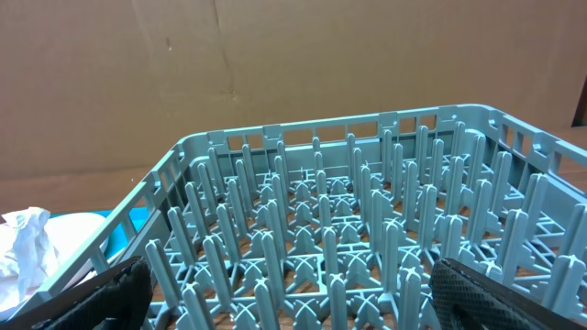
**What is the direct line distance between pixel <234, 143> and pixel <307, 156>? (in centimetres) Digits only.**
12.9

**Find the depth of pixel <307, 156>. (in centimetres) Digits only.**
49.4

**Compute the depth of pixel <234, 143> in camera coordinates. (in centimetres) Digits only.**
51.5

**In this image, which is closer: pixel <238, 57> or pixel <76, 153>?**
pixel <238, 57>

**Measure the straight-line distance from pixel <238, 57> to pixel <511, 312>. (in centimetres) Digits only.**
56.8

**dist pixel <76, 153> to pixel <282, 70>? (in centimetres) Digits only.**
49.7

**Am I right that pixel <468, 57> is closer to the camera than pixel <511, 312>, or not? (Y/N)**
N

